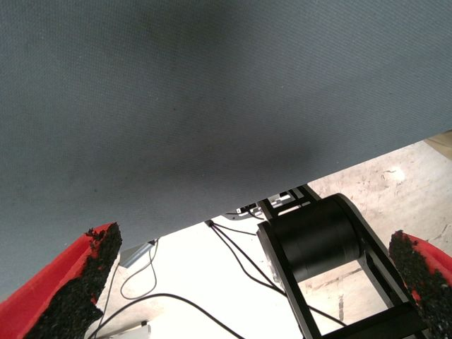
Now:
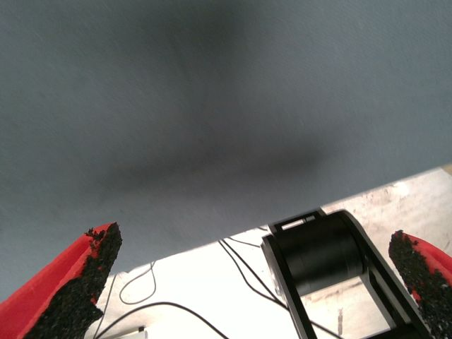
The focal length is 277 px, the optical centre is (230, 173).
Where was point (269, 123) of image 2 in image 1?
[247, 88]
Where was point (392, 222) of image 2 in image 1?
[389, 208]
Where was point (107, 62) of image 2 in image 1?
[59, 16]
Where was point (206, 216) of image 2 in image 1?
[187, 193]
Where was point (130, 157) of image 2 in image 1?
[97, 128]
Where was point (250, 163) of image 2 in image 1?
[230, 133]
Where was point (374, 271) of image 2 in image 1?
[371, 253]
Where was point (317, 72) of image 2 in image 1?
[296, 27]
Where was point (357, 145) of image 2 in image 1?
[345, 111]
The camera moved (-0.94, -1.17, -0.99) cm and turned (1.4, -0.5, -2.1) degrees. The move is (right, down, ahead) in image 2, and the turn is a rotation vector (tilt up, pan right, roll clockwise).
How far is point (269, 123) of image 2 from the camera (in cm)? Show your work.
In image 1: (247, 88)
Lens distortion: small
With the camera's turn undone = (247, 88) rotated by (-1.4, 0.5, 2.1) degrees = (252, 96)
Shift in y = 96 − 123 = -27 px
Pixels from centre = 96 − 173 = -77 px
Depth = (focal length × move down − pixels from centre × move ahead) / shift = (277 × (-1.17) − (-77) × (-0.99)) / (-27) = (-324.09 − 76.23) / (-27) = -400.32 / (-27) = 14.8 cm
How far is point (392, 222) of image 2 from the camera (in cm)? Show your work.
In image 1: (389, 208)
Lens distortion: small
With the camera's turn undone = (389, 208) rotated by (-1.4, 0.5, 2.1) degrees = (391, 221)
Shift in x = 391 − 392 = -1 px, too small to triangulate
Estimated depth ≈ 183.7 cm
